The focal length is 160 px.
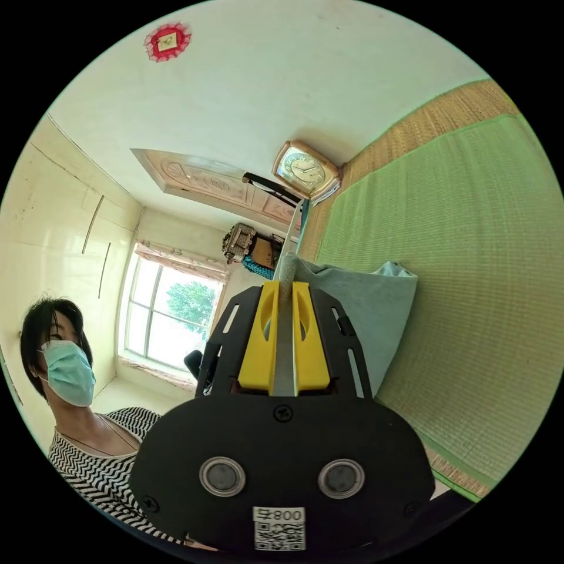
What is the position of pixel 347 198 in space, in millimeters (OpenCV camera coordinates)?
(287, -398, 647)

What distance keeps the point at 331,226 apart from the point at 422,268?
0.528 meters

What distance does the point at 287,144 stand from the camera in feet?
2.159

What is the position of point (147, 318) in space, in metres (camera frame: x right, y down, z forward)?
(-2.918, 0.677, 2.765)

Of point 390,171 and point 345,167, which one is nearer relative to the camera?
point 390,171

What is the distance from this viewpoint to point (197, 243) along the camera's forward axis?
2752 mm

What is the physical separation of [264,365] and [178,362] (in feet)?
13.408

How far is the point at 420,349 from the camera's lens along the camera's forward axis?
223mm

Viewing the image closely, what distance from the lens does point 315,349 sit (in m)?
0.072

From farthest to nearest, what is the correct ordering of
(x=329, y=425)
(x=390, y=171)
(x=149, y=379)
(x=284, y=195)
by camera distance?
(x=149, y=379) → (x=284, y=195) → (x=390, y=171) → (x=329, y=425)

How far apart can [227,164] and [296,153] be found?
654 mm

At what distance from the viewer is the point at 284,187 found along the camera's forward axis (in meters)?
1.156

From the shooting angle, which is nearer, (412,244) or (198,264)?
(412,244)

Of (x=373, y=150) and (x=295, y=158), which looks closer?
(x=373, y=150)

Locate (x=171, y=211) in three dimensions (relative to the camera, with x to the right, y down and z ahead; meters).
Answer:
(-2.007, -1.346, 2.375)

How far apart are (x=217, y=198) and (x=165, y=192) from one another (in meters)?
0.773

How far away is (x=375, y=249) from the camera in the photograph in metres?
0.434

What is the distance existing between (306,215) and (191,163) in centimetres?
114.0

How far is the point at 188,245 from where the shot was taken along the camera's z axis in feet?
8.885

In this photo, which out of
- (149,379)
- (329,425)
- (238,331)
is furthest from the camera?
(149,379)

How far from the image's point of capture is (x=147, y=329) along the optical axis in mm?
2764

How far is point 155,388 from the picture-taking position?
257.9cm

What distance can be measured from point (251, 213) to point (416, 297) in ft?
6.886
